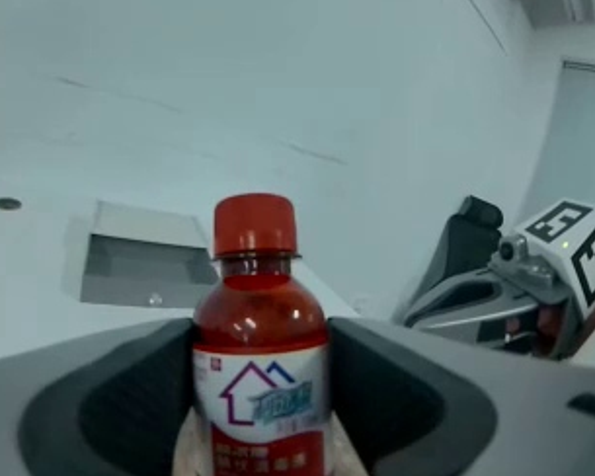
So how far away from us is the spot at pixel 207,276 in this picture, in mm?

575 mm

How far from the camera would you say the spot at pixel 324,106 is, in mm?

913 mm

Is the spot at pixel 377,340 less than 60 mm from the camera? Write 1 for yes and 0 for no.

0

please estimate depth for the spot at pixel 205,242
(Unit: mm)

562 mm

